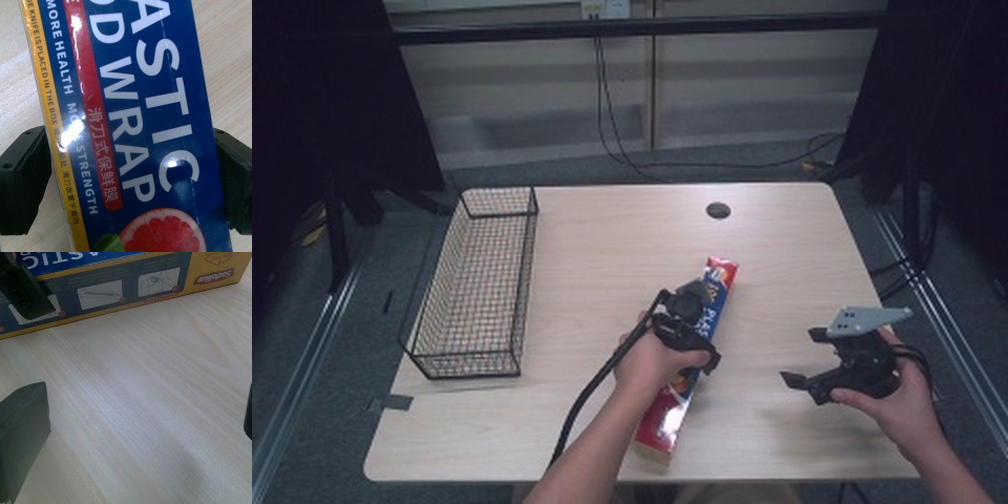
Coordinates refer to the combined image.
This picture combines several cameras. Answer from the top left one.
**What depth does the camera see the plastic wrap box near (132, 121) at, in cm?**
5.8

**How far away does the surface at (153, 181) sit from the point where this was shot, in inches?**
2.4

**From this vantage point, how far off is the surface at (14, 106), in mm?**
104

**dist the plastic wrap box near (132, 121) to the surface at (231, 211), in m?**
0.043

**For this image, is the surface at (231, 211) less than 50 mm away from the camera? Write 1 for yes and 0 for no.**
0

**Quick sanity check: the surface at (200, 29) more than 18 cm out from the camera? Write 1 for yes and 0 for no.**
0

